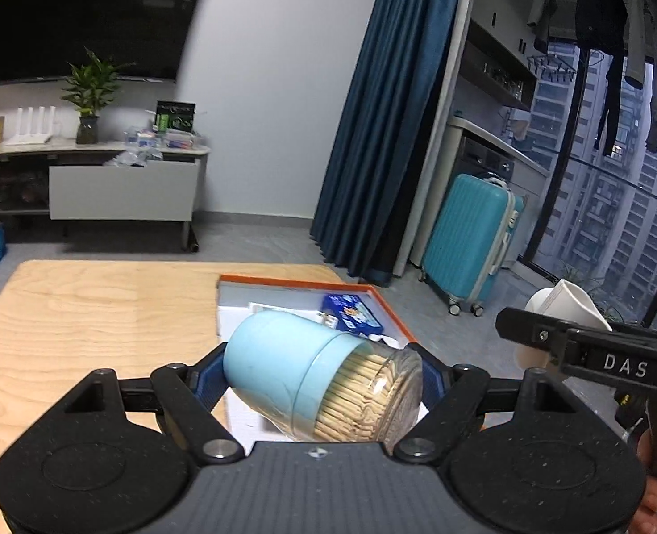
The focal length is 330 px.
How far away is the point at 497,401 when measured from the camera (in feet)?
0.293

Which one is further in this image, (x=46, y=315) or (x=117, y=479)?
(x=46, y=315)

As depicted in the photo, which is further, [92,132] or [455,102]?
[455,102]

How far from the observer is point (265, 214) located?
184.7cm

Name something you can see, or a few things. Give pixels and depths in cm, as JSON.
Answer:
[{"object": "orange-rimmed white tray", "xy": [307, 298], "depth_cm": 46.5}, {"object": "wooden table", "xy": [89, 317], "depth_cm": 33.4}, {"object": "blue packet", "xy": [351, 312], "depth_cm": 44.5}, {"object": "toothpick jar", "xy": [322, 377], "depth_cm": 10.5}]

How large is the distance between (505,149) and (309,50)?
1.265 meters

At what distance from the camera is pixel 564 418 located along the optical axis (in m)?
0.060

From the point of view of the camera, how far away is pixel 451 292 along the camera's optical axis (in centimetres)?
145.3

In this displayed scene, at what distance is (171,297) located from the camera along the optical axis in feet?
1.400

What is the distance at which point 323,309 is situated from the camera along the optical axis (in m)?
0.472

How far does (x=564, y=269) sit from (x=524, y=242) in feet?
1.361

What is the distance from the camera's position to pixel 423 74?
3.722 feet

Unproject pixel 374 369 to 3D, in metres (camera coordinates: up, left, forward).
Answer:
(-0.033, -0.015, 0.105)

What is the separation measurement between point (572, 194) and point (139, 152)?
2.842m

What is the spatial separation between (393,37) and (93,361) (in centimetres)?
158.0

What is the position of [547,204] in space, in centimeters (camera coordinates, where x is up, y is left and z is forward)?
(51.3, -177.5, 224.3)

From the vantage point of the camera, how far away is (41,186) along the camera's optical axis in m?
0.962
